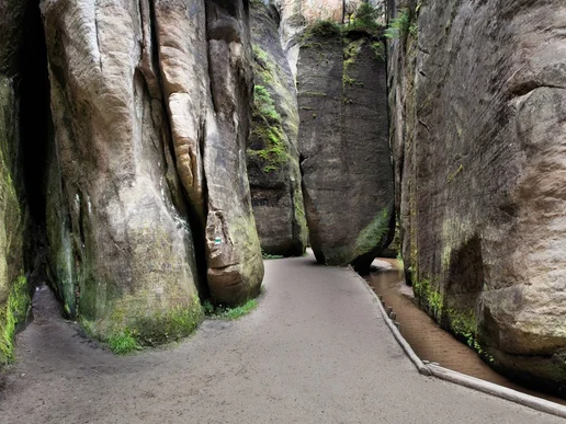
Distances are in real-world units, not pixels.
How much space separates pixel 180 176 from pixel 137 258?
2.02m

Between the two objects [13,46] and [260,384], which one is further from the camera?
[13,46]

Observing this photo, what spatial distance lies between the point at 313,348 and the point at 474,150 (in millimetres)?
4213

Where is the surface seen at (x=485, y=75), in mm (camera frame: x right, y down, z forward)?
(3118, -2112, 5287)

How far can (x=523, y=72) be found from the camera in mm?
4348

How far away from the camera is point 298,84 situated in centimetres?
1574

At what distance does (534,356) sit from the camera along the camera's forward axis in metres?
4.16

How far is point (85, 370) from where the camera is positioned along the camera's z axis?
4.80 meters

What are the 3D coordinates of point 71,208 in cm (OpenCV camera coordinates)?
(-403, -6, 674)

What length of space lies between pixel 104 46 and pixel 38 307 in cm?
488

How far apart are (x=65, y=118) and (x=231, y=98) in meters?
3.71

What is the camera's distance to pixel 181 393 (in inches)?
170

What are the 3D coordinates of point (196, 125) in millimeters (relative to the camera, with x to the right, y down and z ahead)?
(-1825, -1840, 7426)

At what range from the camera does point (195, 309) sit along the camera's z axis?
6.50 m

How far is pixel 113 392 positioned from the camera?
4285 millimetres

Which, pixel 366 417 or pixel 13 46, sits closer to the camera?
pixel 366 417

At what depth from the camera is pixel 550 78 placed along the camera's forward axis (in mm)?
4076

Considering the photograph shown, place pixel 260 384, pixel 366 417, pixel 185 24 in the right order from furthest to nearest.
pixel 185 24, pixel 260 384, pixel 366 417

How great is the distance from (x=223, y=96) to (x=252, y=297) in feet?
16.4

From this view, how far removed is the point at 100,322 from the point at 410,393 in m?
4.78

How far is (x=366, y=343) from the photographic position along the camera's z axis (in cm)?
592

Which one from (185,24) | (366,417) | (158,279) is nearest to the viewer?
(366,417)

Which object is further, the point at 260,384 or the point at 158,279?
the point at 158,279
